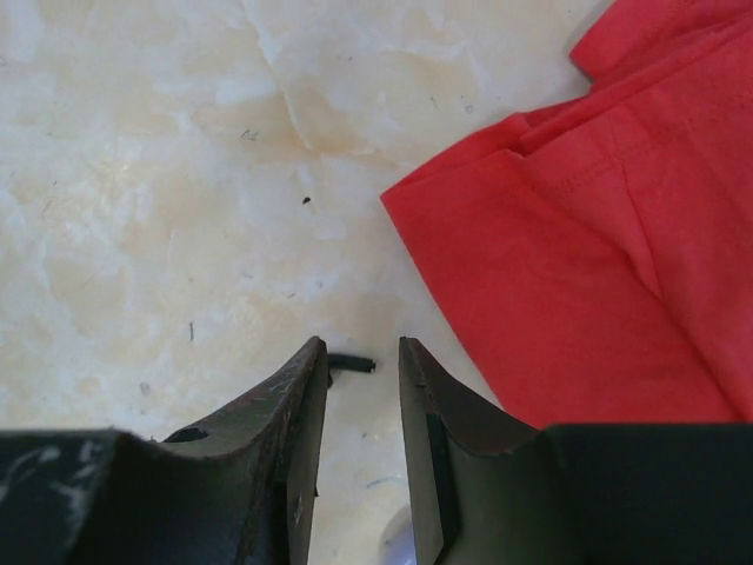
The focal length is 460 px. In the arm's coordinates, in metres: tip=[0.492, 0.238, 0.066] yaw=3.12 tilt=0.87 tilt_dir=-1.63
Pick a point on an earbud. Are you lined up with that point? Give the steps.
Earbud: at (352, 365)
Spot straight below the gripper: (360, 334)
Gap right in the image ~ -0.004 m
Gap up in the image ~ -0.013 m
Image right, in the arm's axes = (cos(yaw), sin(yaw)) = (cos(3.12), sin(3.12)) = (-1.000, 0.022)
Image up, in the arm's axes = (-sin(yaw), cos(yaw)) = (-0.022, -1.000)
Move = gap right * image right + gap up * image up = -0.004 * (-1.000, 0.022) + (-0.013) * (-0.022, -1.000) = (0.004, 0.013) m
New position = tip + move = (0.492, 0.238) + (0.004, 0.013) = (0.496, 0.251) m
Distance to move = sqrt(0.004**2 + 0.013**2) = 0.014 m
Lined up (within 0.02 m)? 0.014 < 0.02, so yes
